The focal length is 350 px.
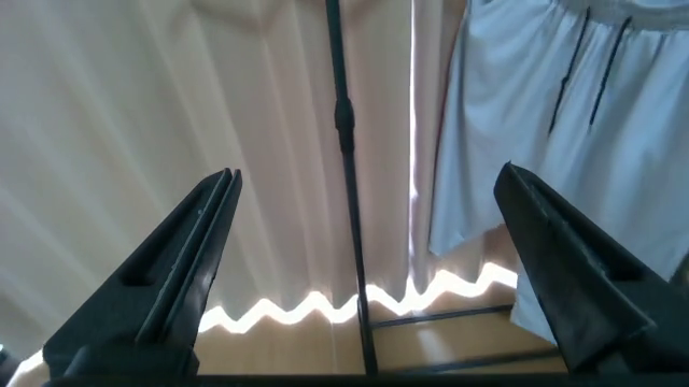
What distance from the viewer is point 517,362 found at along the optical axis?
3.426 feet

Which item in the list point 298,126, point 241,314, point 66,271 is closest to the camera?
point 298,126

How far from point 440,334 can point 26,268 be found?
1.27m

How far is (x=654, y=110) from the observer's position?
1.657 feet

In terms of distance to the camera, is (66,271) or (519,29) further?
(66,271)

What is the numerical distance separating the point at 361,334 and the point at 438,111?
732 mm

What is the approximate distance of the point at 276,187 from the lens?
935mm

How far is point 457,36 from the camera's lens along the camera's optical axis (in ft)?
2.34

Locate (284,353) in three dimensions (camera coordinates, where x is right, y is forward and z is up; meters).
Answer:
(-0.190, 1.186, -0.530)

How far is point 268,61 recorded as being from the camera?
0.75 m

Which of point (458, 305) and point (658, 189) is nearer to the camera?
point (658, 189)

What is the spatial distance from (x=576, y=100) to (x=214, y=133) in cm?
71.5

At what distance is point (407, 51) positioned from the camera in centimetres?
71.7

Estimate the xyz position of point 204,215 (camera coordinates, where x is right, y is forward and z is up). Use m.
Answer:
(-0.054, 0.139, -0.008)

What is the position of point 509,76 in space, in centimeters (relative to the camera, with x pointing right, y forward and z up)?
(31.7, 66.7, 22.3)

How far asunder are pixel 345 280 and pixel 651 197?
0.85 m

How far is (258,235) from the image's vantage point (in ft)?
3.37

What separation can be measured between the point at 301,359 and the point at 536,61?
1058 millimetres

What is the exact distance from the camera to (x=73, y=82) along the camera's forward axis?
0.70 metres

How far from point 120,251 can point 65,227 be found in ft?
0.48

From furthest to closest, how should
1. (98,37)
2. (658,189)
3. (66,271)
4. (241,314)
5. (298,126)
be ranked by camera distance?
(241,314), (66,271), (298,126), (98,37), (658,189)

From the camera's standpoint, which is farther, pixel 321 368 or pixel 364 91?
pixel 321 368

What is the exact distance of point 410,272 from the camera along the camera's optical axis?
118.6 cm
